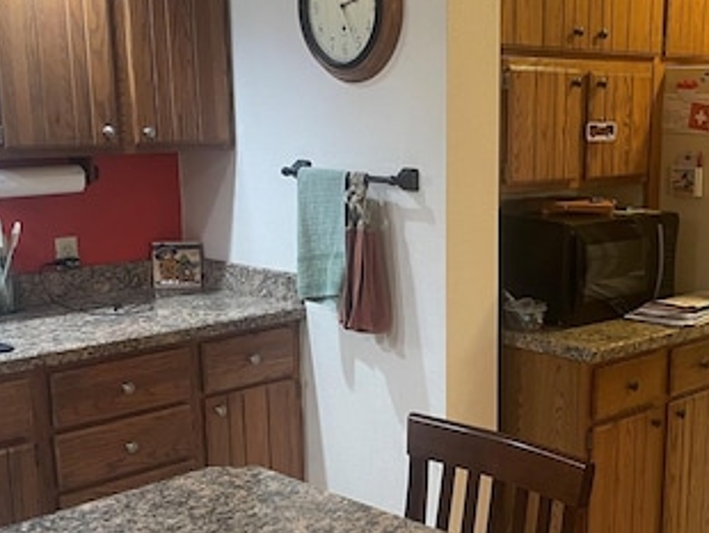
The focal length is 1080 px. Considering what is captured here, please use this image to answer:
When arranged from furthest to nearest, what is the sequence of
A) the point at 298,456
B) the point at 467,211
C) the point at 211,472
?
the point at 298,456, the point at 467,211, the point at 211,472

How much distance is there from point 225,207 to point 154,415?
0.86 metres

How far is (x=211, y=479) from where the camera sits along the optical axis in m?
1.87

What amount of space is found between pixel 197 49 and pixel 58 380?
118 centimetres

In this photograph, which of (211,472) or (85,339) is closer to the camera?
(211,472)

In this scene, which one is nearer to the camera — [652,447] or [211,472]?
[211,472]

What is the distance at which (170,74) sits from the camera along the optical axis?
3.50 m

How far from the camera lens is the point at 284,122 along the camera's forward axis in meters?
3.44

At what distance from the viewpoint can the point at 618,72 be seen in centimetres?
340

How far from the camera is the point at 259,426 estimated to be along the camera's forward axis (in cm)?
342

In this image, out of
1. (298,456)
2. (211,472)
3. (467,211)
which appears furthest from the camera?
(298,456)

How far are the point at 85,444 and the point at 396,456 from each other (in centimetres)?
88

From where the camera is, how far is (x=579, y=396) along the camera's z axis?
2.93m

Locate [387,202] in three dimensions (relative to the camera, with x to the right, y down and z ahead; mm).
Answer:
(98, -180, 3095)

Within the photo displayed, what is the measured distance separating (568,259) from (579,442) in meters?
0.54

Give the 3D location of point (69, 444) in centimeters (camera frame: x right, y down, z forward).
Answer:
(-77, 49, 303)

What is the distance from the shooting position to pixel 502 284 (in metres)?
3.29

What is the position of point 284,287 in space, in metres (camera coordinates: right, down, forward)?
(-0.22, 0.07, 3.56)

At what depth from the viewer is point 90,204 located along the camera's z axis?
371cm

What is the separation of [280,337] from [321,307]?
0.55ft

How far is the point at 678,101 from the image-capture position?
350 centimetres

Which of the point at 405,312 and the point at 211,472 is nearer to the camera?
the point at 211,472

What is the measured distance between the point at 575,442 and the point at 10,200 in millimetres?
1908
